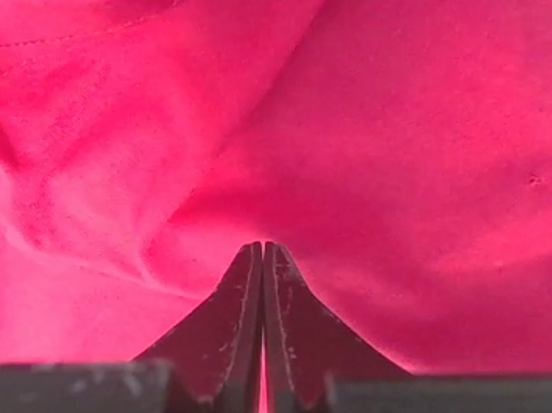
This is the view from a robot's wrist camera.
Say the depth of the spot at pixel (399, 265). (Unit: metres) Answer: approximately 0.161 metres
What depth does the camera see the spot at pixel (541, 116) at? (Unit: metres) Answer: approximately 0.129 metres
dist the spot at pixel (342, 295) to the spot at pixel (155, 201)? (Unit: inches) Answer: approximately 2.3 inches
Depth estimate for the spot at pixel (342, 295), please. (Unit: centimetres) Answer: approximately 16.9 centimetres
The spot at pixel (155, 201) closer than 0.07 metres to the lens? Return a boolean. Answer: false
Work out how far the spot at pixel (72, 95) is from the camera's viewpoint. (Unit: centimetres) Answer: approximately 15.5 centimetres
